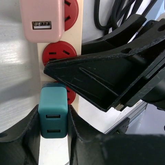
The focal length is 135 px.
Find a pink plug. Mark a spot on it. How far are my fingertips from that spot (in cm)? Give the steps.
Where the fingertips would meet: pixel (55, 105), depth: about 14.8 cm
Pink plug: pixel (43, 18), depth: about 10.1 cm
Forward = object depth - fingertip depth = 10.1 - 14.8 = -4.7 cm
Right of the fingertips: about -0.7 cm
Down from the fingertips: about -7.4 cm
Distance = sqrt(forward^2 + right^2 + down^2) = sqrt((-4.7)^2 + (-0.7)^2 + (-7.4)^2) = 8.8 cm
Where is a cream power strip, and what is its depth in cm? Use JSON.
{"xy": [40, 51], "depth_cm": 13.6}
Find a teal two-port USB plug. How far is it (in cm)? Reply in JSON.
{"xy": [52, 111], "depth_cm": 11.4}
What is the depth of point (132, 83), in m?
0.13
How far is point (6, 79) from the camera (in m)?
0.15
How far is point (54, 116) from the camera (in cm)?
11.8
